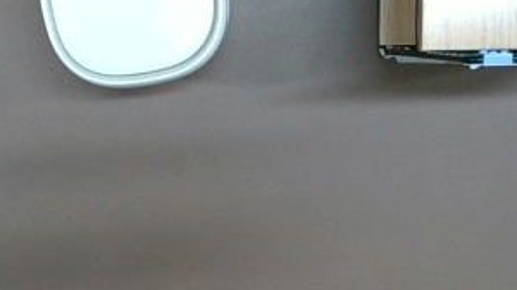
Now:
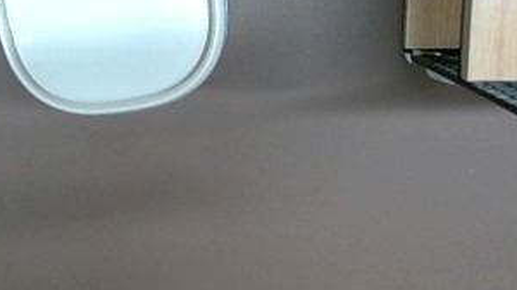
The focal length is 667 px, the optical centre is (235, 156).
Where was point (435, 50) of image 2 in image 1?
[404, 46]
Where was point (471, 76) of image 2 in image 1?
[424, 47]
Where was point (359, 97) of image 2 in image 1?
[342, 89]
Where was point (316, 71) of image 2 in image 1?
[305, 67]
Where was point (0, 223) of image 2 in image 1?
[32, 203]
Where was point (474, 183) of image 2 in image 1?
[445, 164]
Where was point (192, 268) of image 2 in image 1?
[199, 242]
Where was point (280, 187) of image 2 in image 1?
[276, 168]
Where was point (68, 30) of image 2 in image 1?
[100, 17]
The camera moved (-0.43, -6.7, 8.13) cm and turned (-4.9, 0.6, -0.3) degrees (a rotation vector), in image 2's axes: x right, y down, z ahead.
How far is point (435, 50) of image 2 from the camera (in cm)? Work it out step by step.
Match in image 1: (404, 46)
Lens distortion: small
With the camera's turn undone = (404, 46) rotated by (4.9, -0.6, 0.3) degrees = (400, -12)
Parallax in y = -12 − 50 = -62 px
Pixels from centre = -12 − 156 = -168 px
Depth = (focal length × move down − pixels from centre × move ahead) ÷ parallax = (667 × (-6.7) − (-168) × 8.13) ÷ (-62) = (-4468.9 − (-1365.84)) ÷ (-62) = -3103.06 ÷ (-62) = 50.0 cm
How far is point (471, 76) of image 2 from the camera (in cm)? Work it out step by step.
Match in image 1: (424, 47)
Lens distortion: small
With the camera's turn undone = (424, 47) rotated by (4.9, -0.6, 0.3) degrees = (420, -11)
Parallax in y = -11 − 76 = -87 px
Pixels from centre = -11 − 156 = -167 px
Depth = (focal length × move down − pixels from centre × move ahead) ÷ parallax = (667 × (-6.7) − (-167) × 8.13) ÷ (-87) = (-4468.9 − (-1357.71)) ÷ (-87) = -3111.19 ÷ (-87) = 35.8 cm
